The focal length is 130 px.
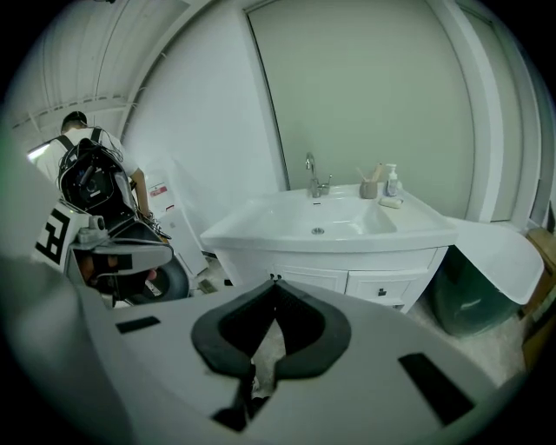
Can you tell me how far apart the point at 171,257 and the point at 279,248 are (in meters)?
0.32

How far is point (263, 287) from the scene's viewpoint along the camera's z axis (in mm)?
94

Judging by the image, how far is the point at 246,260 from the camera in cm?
57.5

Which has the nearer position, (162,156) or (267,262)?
(267,262)

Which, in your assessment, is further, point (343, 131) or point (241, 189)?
point (241, 189)

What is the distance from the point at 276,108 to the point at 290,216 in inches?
30.21

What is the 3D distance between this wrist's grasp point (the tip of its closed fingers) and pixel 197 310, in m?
0.07

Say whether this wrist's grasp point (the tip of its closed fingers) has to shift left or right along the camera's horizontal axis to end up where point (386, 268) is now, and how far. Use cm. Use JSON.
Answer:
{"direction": "right", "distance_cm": 36.8}

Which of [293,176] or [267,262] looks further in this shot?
[293,176]

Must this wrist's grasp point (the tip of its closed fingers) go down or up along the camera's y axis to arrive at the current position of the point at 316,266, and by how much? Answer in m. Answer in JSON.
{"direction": "down", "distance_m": 0.119}

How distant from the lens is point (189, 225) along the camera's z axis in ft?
5.06

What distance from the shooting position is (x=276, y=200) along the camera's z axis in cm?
86.2

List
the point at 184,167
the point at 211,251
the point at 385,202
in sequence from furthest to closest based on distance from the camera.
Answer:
the point at 211,251 → the point at 184,167 → the point at 385,202

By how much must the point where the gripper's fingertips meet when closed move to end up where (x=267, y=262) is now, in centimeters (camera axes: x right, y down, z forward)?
(-3.8, 12.8, 42.2)

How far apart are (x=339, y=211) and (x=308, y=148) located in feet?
1.57

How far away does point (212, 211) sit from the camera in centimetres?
124.1

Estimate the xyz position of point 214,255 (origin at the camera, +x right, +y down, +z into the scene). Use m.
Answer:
(-0.893, 0.523, 1.695)

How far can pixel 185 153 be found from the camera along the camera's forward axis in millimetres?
1052

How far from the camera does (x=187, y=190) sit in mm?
1260

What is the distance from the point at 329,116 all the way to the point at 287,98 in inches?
12.46

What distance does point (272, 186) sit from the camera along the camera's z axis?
886 millimetres

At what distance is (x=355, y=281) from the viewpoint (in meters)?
0.40

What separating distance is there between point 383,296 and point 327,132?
93.1cm

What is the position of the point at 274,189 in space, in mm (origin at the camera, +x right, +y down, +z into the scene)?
(-27, -204, 890)

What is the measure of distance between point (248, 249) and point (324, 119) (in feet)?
2.90

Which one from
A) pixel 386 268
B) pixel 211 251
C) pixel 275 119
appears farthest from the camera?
pixel 211 251

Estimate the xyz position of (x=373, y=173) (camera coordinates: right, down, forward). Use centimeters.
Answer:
(50.8, -23.9, 58.4)
